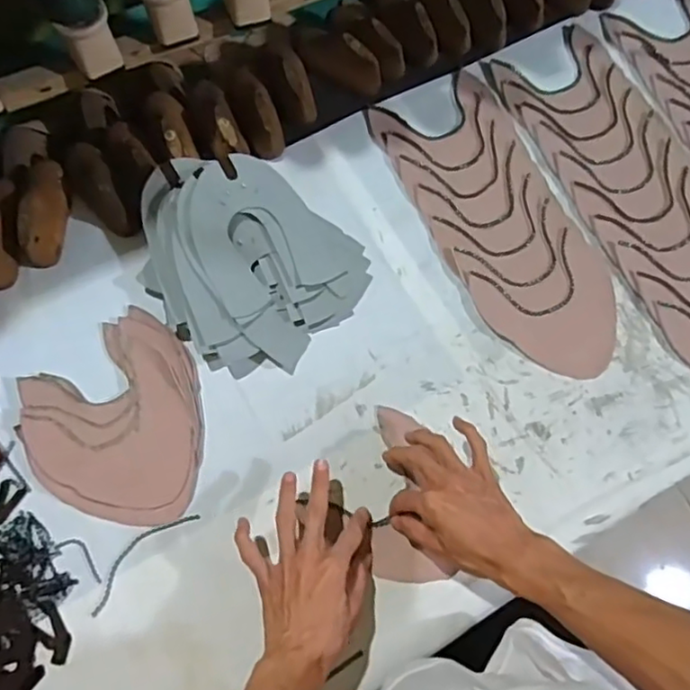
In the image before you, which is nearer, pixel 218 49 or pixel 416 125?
pixel 416 125

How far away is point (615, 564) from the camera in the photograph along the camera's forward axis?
1.560 m

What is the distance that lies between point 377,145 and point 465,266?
0.654 feet

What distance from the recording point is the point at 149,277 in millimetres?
705

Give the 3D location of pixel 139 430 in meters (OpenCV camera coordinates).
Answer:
(-0.217, 0.091, 0.666)

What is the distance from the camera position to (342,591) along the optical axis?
539 millimetres

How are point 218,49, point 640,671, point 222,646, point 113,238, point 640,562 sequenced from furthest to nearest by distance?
1. point 640,562
2. point 218,49
3. point 113,238
4. point 222,646
5. point 640,671

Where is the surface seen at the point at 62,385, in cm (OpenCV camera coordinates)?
(-30.7, 4.4, 68.3)

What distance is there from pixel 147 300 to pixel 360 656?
1.436ft

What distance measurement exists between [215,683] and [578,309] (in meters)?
0.547

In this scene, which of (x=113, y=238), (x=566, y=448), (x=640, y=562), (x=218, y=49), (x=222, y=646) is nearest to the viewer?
(x=222, y=646)

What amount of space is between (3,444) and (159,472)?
17.1cm

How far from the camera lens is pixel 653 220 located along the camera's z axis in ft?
2.469

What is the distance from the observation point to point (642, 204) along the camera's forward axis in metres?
0.759

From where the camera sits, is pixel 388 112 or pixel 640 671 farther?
pixel 388 112

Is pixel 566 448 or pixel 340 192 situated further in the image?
pixel 340 192

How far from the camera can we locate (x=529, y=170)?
776 mm

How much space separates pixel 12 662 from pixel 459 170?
712mm

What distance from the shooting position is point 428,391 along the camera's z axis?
2.256 ft

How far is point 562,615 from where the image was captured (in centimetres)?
47.4

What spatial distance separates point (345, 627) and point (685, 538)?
1209mm

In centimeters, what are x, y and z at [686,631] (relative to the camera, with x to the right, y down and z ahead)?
(22.5, 18.9, 40.6)

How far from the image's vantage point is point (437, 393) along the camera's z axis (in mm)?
687
